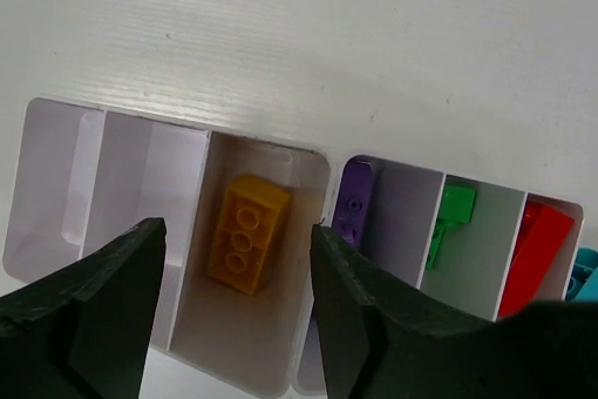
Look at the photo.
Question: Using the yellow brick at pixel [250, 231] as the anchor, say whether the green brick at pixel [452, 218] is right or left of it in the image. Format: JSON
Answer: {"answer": "right"}

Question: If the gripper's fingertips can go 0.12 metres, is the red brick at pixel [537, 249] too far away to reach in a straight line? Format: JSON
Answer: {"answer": true}

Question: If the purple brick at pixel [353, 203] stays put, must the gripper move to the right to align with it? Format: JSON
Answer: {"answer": true}

